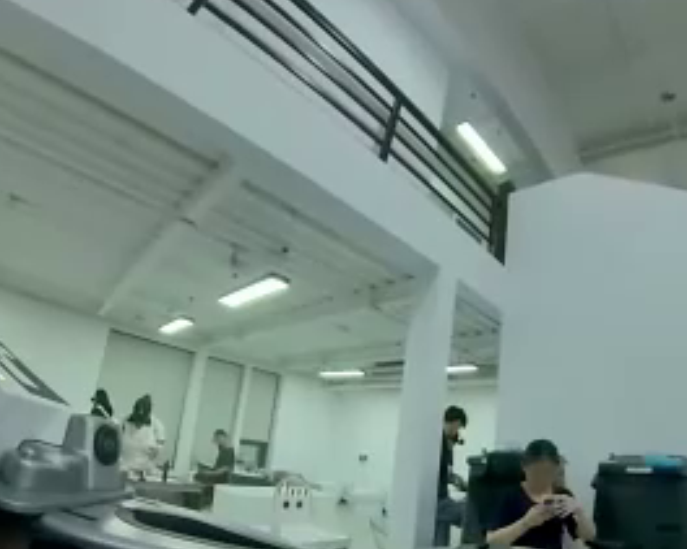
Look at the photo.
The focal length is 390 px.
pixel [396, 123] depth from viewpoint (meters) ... 3.06
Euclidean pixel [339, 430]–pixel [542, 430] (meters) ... 4.85
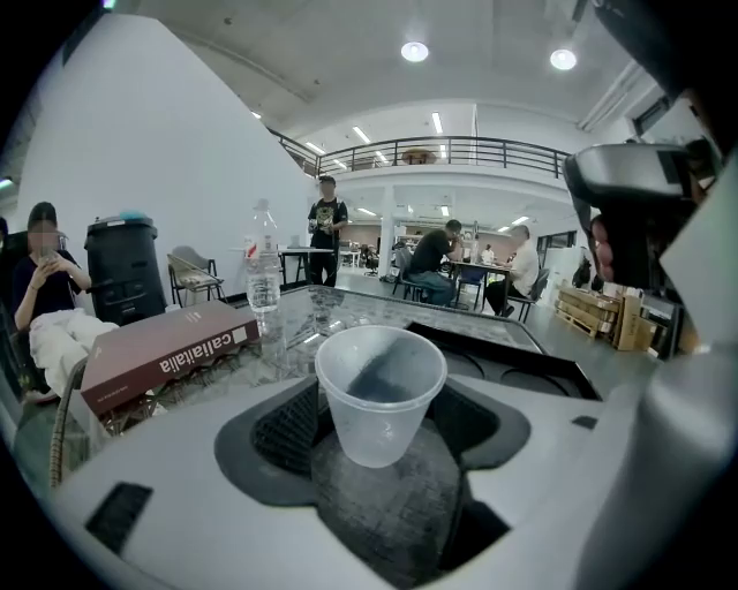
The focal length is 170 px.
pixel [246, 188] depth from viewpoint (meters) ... 1.86
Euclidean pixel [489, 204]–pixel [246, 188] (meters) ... 5.32
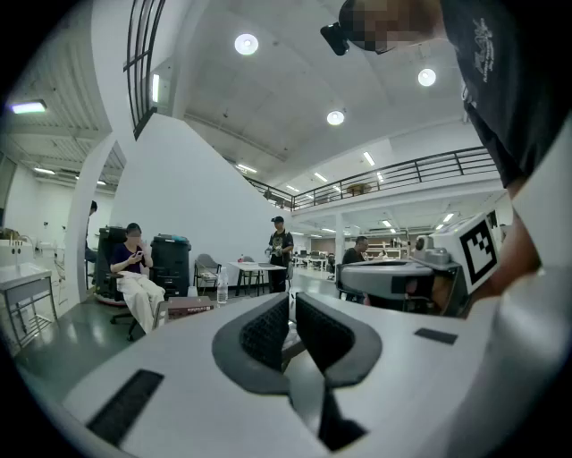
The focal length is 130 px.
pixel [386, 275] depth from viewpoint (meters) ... 0.12
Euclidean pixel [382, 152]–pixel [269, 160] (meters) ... 5.65
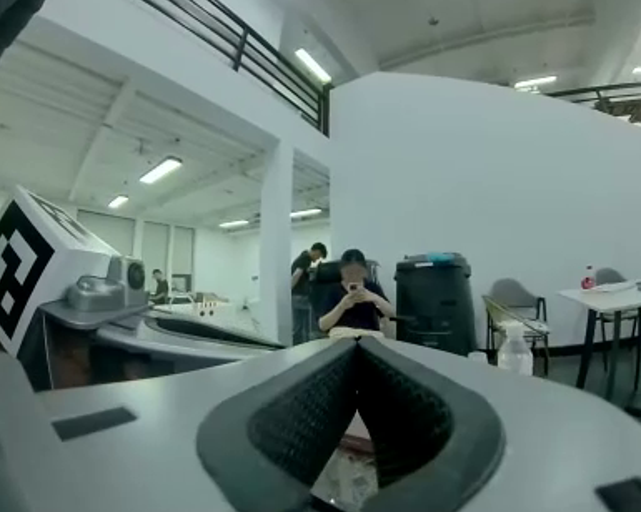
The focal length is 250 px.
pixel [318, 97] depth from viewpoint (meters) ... 3.24
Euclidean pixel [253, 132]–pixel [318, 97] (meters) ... 1.56
